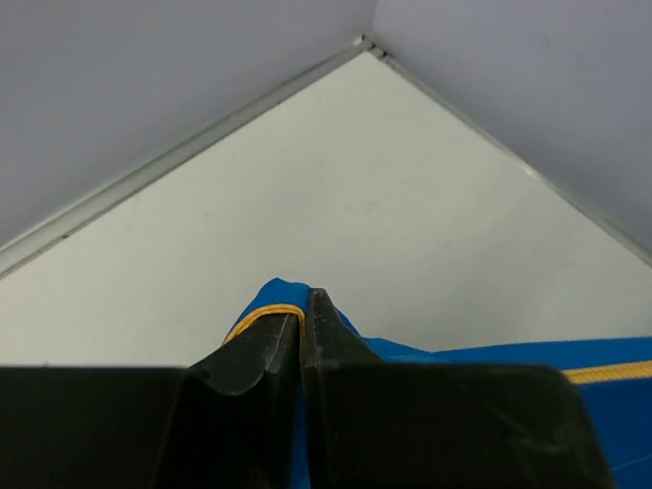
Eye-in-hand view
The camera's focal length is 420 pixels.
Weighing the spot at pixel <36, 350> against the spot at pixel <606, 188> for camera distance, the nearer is the spot at pixel <36, 350>.
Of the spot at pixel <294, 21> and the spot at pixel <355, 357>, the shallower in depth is the spot at pixel <355, 357>.
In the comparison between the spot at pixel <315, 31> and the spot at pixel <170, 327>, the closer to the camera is the spot at pixel <170, 327>.
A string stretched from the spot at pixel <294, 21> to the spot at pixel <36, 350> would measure 22.6 in.
